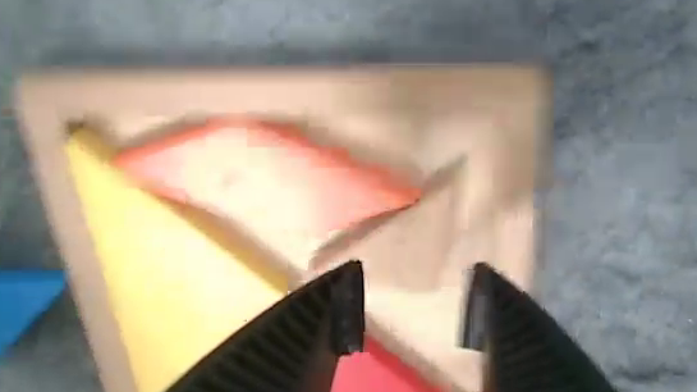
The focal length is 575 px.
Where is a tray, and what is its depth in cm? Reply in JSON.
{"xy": [506, 150], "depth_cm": 13.7}
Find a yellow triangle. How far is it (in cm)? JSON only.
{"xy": [173, 266], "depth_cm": 15.0}
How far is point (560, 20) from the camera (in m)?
0.130
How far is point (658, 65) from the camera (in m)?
0.134
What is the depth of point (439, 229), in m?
0.151
